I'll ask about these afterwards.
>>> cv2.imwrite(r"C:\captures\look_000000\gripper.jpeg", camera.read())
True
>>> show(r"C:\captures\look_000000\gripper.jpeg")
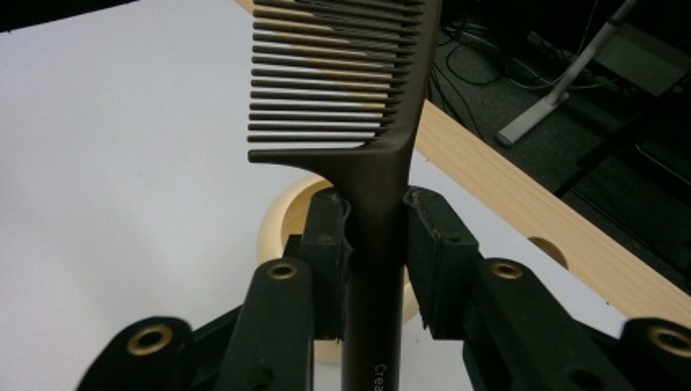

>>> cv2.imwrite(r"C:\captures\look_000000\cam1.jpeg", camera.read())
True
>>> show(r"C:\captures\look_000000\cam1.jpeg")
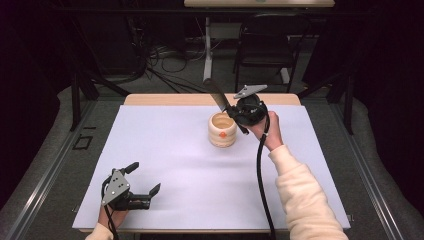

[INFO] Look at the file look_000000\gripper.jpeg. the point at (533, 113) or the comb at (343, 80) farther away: The point at (533, 113)
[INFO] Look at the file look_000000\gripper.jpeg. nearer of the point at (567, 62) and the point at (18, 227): The point at (18, 227)
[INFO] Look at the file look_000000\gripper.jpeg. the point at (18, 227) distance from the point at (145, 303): 12.0 cm
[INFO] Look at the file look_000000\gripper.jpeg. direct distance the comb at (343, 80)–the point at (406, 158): 2.7 cm
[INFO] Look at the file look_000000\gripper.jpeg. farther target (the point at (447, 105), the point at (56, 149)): The point at (447, 105)
